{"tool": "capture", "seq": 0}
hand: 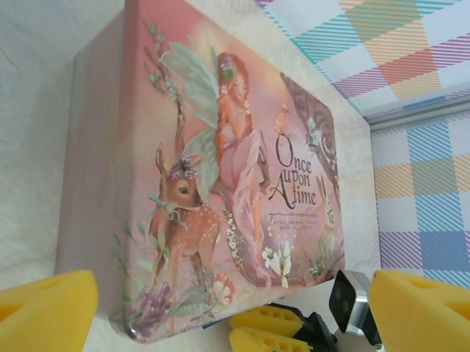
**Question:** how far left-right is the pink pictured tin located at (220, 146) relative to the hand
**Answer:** left by 7 mm

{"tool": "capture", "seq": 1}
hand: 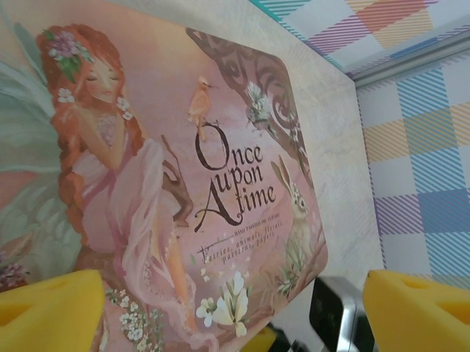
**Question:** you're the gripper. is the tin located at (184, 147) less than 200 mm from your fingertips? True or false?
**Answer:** true

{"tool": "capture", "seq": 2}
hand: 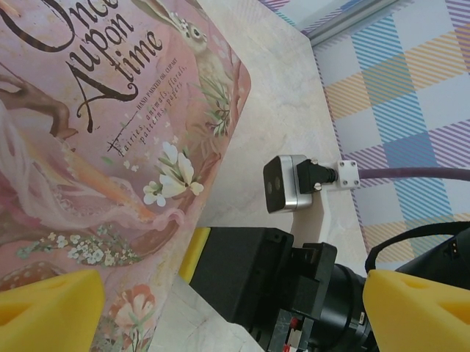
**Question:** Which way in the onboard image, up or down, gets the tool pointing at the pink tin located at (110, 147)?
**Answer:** up

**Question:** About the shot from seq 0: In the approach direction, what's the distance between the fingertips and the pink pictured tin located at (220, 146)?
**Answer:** roughly 95 mm

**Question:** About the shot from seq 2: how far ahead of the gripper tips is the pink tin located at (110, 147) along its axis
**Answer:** roughly 49 mm

